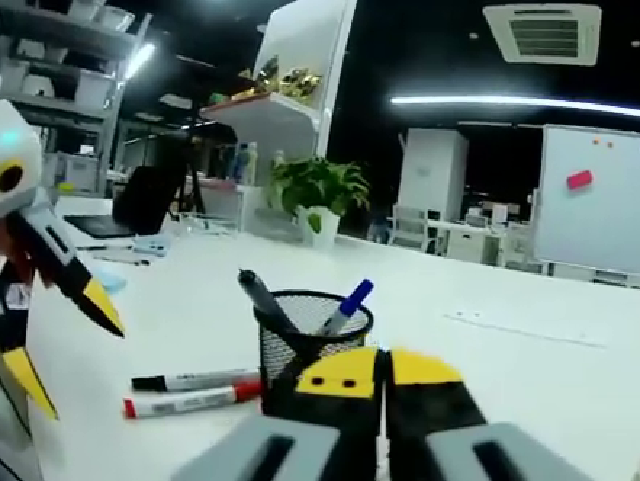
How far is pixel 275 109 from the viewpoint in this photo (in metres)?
1.201

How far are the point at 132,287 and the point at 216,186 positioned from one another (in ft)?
2.644

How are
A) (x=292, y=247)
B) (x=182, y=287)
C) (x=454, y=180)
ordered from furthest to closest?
(x=454, y=180) > (x=292, y=247) > (x=182, y=287)

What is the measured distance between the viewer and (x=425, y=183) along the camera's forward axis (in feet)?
17.131

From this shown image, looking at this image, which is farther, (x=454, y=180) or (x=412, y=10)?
(x=454, y=180)

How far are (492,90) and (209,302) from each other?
13.185 ft

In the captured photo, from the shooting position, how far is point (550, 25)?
1.340 metres

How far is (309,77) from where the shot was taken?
1.228 m

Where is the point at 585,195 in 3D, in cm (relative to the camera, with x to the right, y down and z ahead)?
(102.0, -14.6, 85.0)

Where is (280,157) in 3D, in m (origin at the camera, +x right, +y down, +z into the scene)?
(-0.184, -0.363, 1.334)

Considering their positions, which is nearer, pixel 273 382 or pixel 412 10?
pixel 273 382

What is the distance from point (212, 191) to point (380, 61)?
2972mm

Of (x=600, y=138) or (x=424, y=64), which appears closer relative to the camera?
(x=600, y=138)

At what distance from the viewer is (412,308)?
20.48 inches

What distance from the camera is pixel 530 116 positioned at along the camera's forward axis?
3.813 m

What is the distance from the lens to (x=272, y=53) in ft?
5.053

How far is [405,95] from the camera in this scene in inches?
153.66

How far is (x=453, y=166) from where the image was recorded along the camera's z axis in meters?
4.941

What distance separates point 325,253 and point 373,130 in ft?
15.200

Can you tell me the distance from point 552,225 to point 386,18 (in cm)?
245.4

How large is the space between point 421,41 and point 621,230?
2.690 metres

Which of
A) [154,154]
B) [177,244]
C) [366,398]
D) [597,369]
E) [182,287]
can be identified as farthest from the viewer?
[154,154]

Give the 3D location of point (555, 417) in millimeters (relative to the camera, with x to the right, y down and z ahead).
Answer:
(205, 183, 191)
